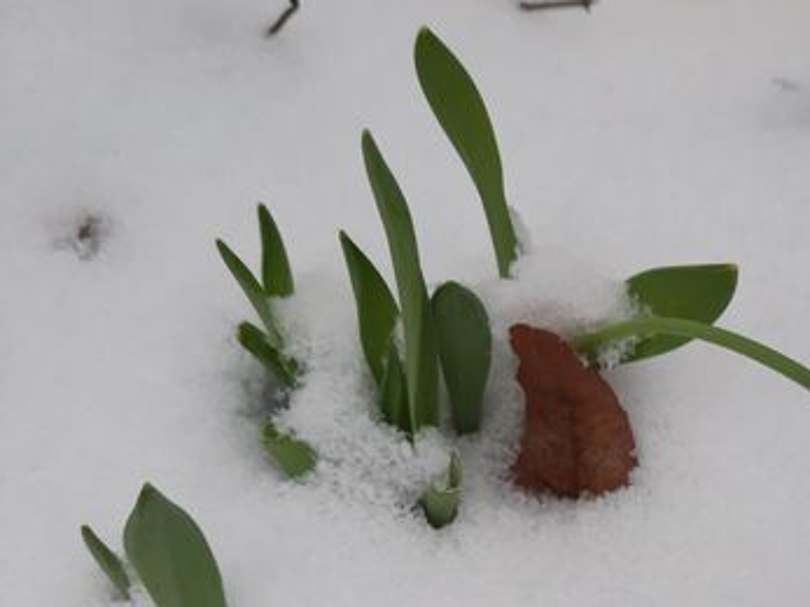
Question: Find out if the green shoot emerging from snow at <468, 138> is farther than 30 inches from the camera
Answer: No

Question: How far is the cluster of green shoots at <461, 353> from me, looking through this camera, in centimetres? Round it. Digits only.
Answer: 39

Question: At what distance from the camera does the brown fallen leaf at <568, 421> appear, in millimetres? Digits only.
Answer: 395

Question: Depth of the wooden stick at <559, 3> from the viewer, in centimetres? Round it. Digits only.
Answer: 47

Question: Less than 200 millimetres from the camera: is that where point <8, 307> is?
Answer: No

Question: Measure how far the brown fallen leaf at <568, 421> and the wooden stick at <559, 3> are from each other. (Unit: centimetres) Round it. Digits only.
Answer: 12

